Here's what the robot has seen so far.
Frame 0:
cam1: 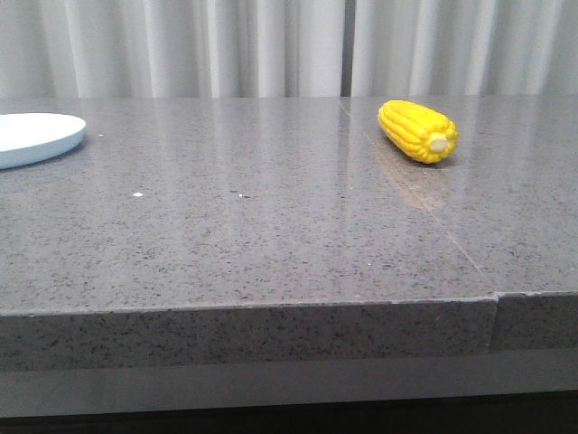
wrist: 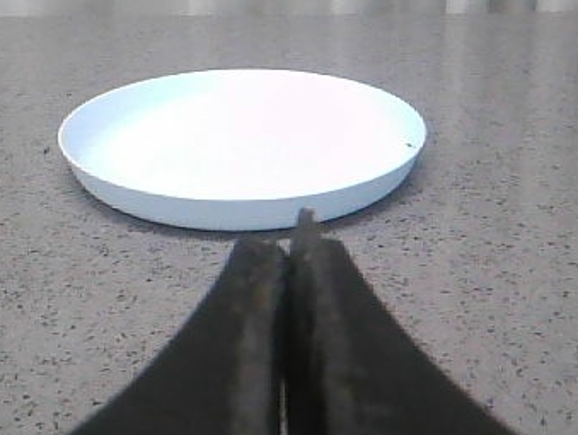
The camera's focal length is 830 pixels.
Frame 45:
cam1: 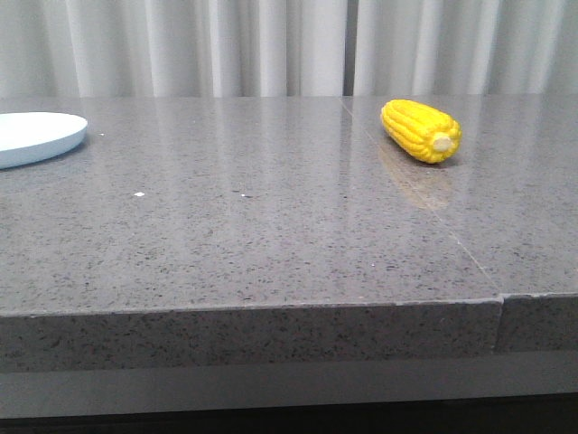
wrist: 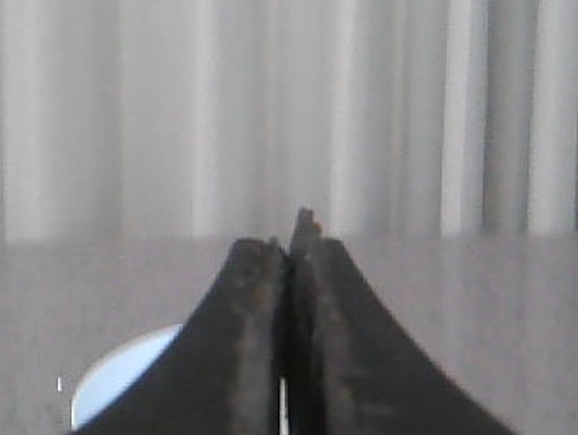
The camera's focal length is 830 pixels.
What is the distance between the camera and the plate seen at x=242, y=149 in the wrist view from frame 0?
17.5 inches
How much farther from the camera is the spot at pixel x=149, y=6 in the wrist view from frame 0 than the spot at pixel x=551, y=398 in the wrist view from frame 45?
9.2 inches
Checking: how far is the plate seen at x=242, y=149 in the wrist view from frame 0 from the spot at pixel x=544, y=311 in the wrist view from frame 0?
7.6 inches
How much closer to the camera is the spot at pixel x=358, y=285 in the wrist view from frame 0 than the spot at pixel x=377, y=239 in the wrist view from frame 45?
26.9 inches
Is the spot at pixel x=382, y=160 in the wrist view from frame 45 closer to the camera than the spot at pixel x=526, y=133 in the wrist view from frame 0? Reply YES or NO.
NO
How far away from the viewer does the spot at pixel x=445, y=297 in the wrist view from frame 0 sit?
12.4 inches
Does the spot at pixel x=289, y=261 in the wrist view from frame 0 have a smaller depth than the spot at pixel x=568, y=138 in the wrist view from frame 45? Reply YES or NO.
YES
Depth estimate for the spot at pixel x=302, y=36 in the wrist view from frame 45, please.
30.0 inches
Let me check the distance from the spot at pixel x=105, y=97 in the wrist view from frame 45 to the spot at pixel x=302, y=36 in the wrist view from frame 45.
7.5 inches
